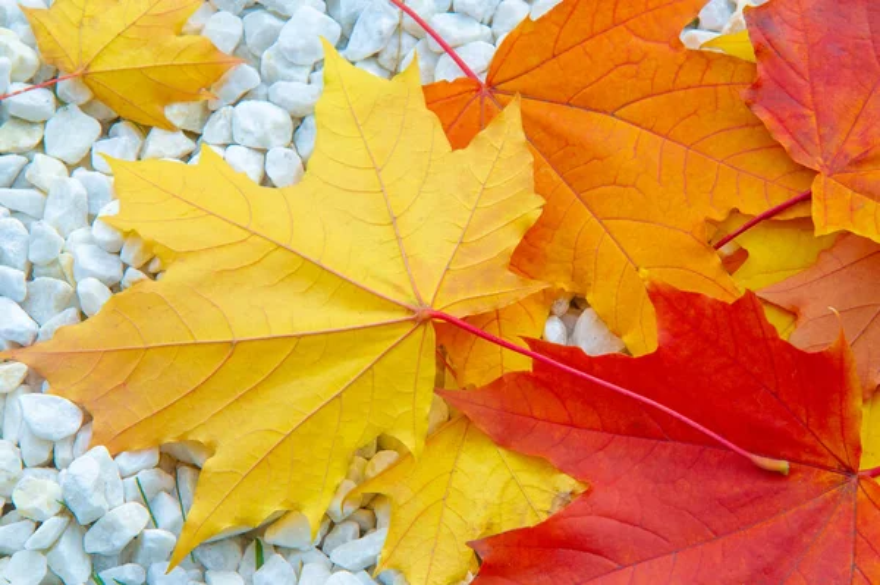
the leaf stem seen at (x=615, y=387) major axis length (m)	0.10
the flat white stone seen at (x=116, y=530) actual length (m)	0.02
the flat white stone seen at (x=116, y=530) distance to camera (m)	0.35
